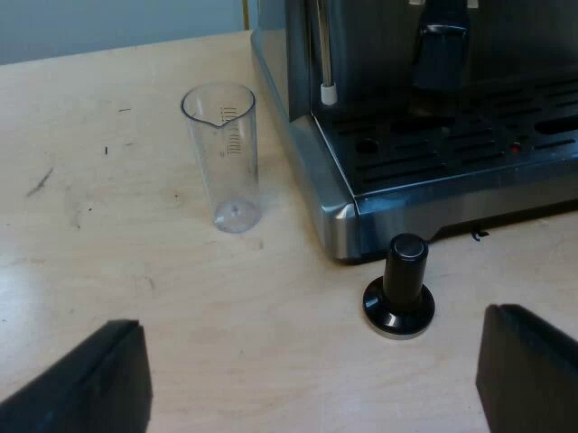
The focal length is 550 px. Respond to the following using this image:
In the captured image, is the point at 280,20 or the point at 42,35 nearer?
the point at 280,20

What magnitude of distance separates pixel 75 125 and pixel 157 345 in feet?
0.94

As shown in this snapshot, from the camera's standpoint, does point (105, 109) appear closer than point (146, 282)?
No

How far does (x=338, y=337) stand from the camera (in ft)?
1.23

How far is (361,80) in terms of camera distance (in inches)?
17.55

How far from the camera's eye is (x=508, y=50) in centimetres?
47.2

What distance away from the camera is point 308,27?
0.41 metres

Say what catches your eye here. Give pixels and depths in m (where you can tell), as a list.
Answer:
- clear plastic measuring glass [224, 158]
- black-knobbed tamper [399, 287]: 0.355 m

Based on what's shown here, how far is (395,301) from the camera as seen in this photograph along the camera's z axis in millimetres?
367

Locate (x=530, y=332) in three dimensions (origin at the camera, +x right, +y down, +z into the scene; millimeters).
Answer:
(42, 18, 100)

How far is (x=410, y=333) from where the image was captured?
37.2 cm

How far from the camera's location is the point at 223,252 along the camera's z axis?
0.43 meters

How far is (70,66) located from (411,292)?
1.625ft

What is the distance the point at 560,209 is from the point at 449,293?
137 mm

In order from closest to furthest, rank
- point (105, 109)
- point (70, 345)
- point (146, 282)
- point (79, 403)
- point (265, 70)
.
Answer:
point (79, 403)
point (70, 345)
point (146, 282)
point (265, 70)
point (105, 109)

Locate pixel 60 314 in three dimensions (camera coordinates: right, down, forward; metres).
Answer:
(-0.169, 0.061, 0.396)

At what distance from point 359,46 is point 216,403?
281 millimetres

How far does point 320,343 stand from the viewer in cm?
37.3
